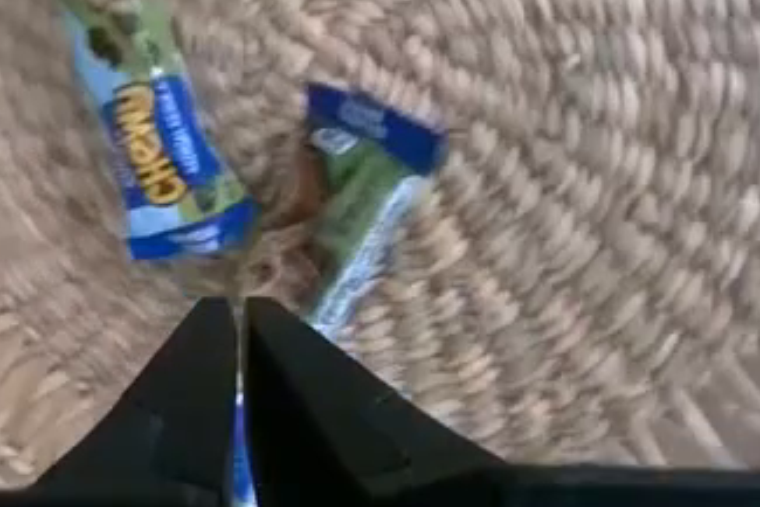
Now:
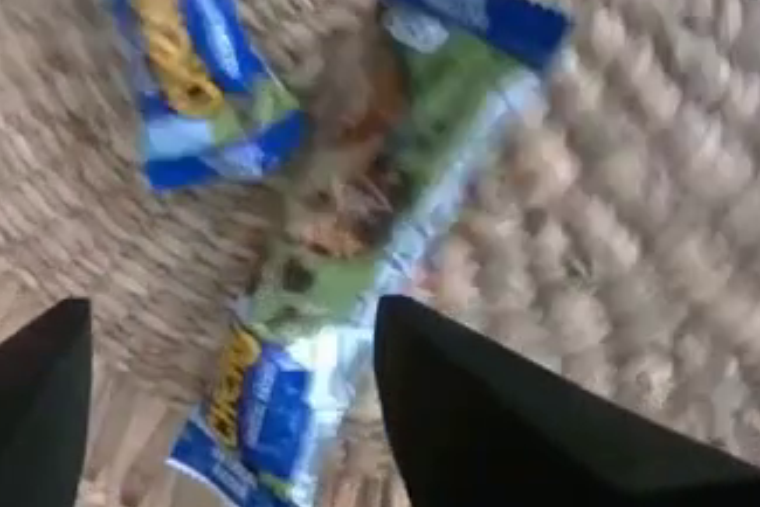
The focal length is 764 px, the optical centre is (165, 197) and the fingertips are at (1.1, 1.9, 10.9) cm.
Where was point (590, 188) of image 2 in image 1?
[476, 259]
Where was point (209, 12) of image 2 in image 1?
[175, 123]
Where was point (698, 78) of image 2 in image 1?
[552, 174]
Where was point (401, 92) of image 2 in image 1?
[322, 186]
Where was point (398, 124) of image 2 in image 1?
[320, 211]
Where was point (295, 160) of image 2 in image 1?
[246, 237]
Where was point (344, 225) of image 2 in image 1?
[283, 290]
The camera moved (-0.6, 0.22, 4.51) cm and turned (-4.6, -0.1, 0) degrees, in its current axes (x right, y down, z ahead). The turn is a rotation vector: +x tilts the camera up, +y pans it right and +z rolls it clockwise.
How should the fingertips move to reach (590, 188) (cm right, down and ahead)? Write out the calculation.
Same point in image 1: (476, 259)
Lens distortion: small
Without the rotation = (476, 259) rotated by (4.6, 0.1, 0) degrees = (477, 198)
Disparity in x = 477 - 590 = -113 px
Pixels from centre = 477 - 165 = 312 px
Depth = (focal length * move right - pixels from centre * move ahead) / disparity = (764 * (-0.6) - 312 * 4.51) / (-113) = (-458.4 - 1407.12) / (-113) = -1865.52 / (-113) = 16.5 cm
Right of the camera = (x - centre x) * depth / focal length = (590 - 165) * 16.5 / 764 = 9.2 cm
Down from the camera = (y - centre y) * depth / focal length = (188 - 197) * 16.5 / 764 = -0.2 cm
From the fingertips = (right, down, depth) - fingertips = (9.2, -0.2, 16.5) - (1.1, 1.9, 10.9) = (8.1, -2.1, 5.6) cm
Between the fingers? no
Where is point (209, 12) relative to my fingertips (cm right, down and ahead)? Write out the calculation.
Same point in image 1: (175, 123)
Lens distortion: small
Without the rotation = (175, 123) rotated by (4.6, 0.1, 0) degrees = (176, 60)
Disparity in y = 60 - 12 = 48 px
Pixels from centre = 60 - 197 = -137 px
Depth = (focal length * move down - pixels from centre * move ahead) / disparity = (764 * 0.22 - (-137) * 4.51) / 48 = (168.08 - (-617.87)) / 48 = 785.95 / 48 = 16.4 cm
Right of the camera = (x - centre x) * depth / focal length = (209 - 165) * 16.4 / 764 = 0.9 cm
Down from the camera = (y - centre y) * depth / focal length = (12 - 197) * 16.4 / 764 = -4.0 cm
From the fingertips = (right, down, depth) - fingertips = (0.9, -4.0, 16.4) - (1.1, 1.9, 10.9) = (-0.2, -5.9, 5.5) cm
Between the fingers? no
